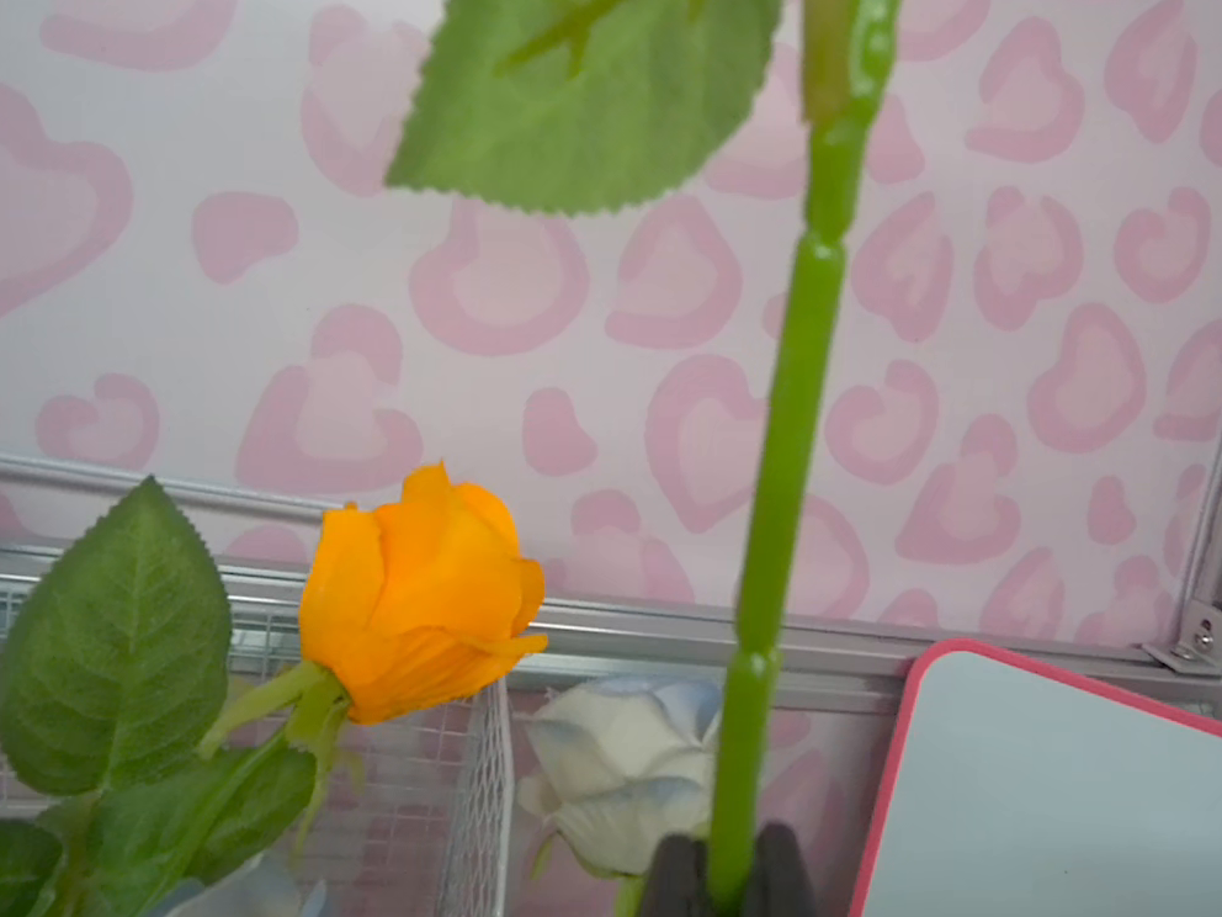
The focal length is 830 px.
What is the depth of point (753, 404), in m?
0.391
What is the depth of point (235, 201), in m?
0.318
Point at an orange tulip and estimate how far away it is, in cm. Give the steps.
Pixel: (425, 588)
Endpoints: (302, 649), (519, 548)
Size in pixels = √((519 - 302)² + (649 - 548)²) = 239 px
Real size ≈ 5.8 cm
Distance from the camera = focal length · real size / size in pixels = 830 · 5.8 / 239 = 20.1 cm
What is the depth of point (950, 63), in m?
0.386
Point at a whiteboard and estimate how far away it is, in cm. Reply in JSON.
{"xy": [1124, 872], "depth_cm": 35.0}
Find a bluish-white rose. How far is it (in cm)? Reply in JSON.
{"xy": [622, 737], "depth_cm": 23.2}
